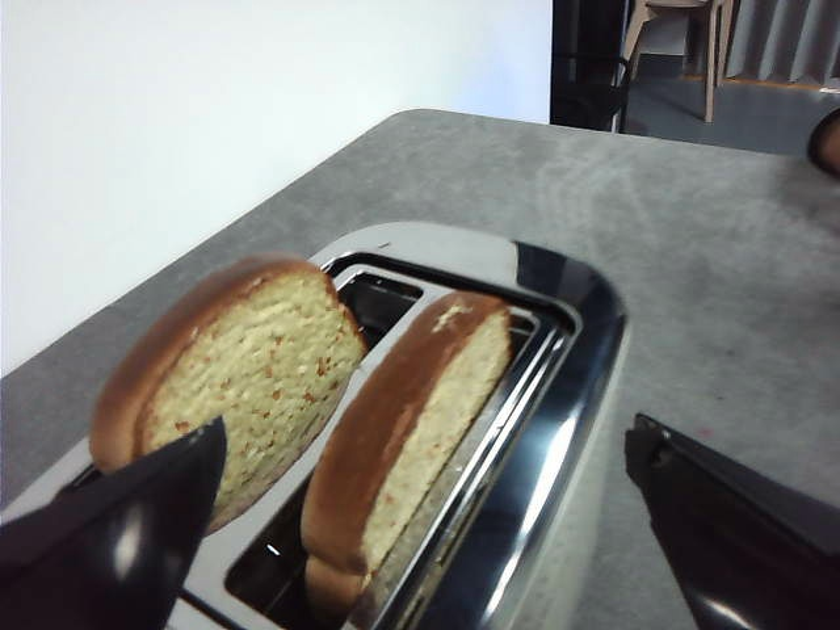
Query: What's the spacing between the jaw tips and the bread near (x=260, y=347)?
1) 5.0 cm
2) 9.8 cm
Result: 2
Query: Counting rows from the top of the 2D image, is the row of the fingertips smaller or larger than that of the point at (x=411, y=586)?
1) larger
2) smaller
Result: 2
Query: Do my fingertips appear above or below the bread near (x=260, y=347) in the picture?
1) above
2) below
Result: 2
